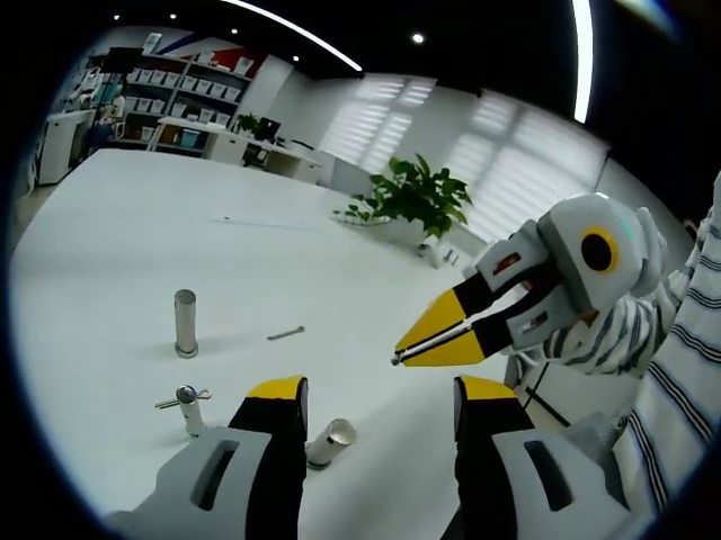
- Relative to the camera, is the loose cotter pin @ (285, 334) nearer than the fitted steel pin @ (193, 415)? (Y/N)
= N
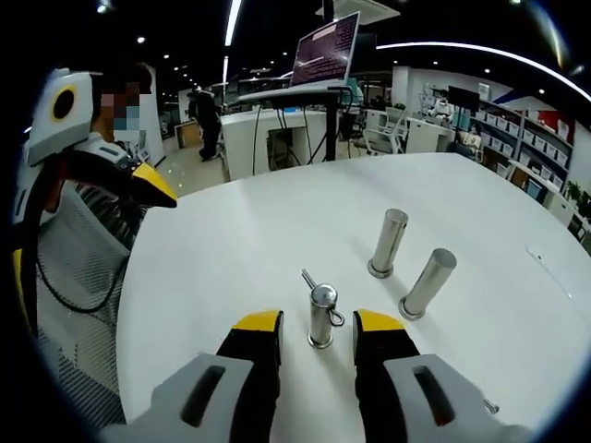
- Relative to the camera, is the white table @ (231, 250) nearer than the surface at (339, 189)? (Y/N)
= Y
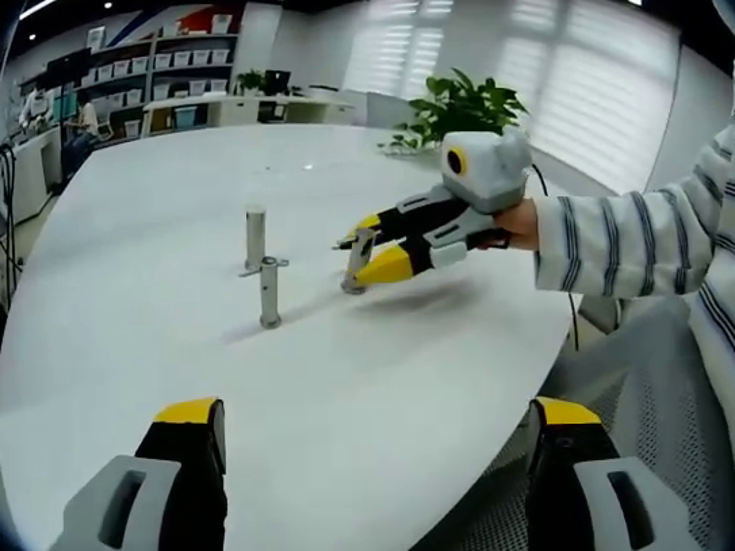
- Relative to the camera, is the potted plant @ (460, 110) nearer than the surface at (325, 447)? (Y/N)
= N
